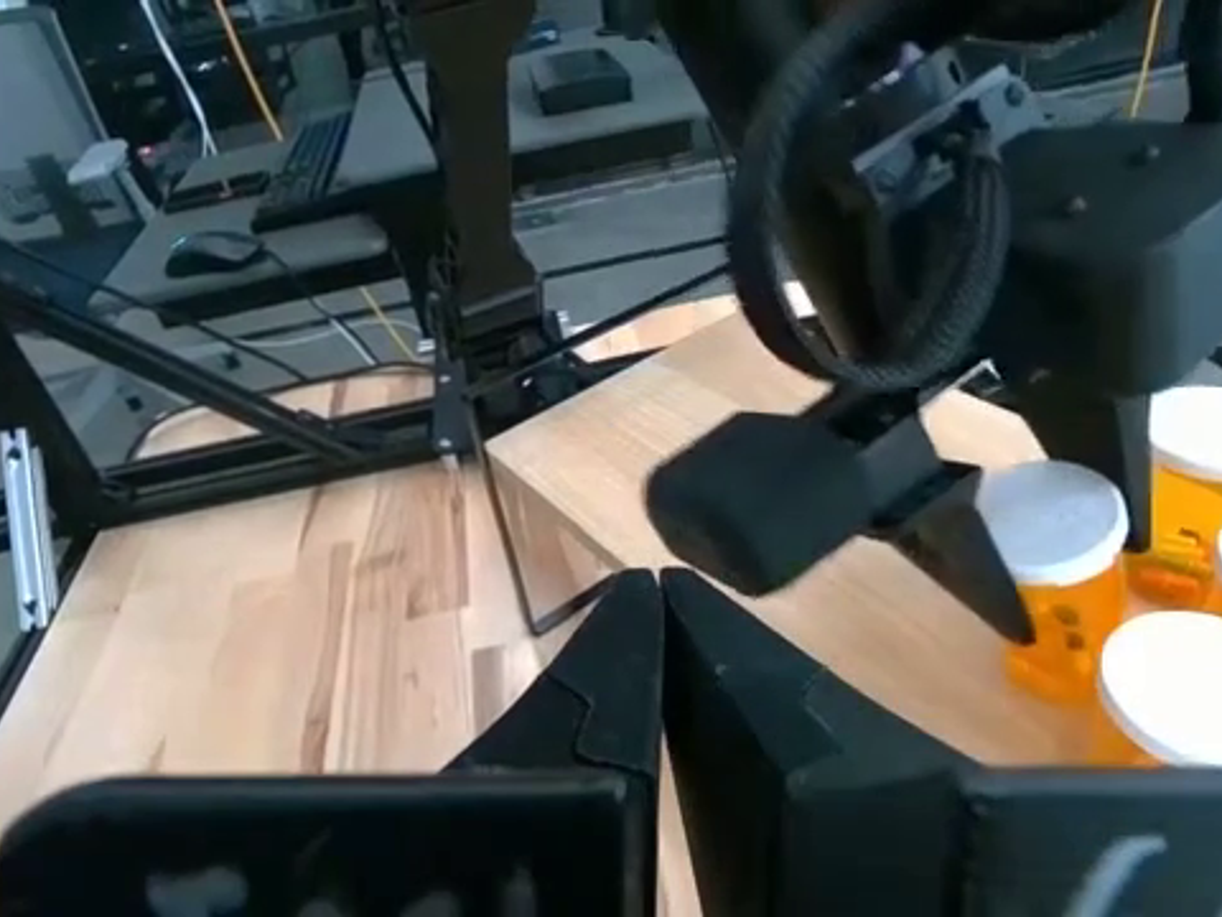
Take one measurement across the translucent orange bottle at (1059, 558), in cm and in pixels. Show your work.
Actual size ≈ 7.8 cm
Edge pixels: (1042, 461), (1085, 702)
Apparent size = √((1085 - 1042)² + (702 - 461)²) = 245 px
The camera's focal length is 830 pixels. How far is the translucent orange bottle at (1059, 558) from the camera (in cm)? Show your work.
Distance = focal length · actual size / apparent size = 830 · 7.8 / 245 = 26.4 cm
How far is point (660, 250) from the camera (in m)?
2.969
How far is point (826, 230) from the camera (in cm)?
21.6
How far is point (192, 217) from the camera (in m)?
1.129
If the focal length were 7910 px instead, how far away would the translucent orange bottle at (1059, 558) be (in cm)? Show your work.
Distance = focal length · actual size / apparent size = 7910 · 7.8 / 245 = 251.8 cm
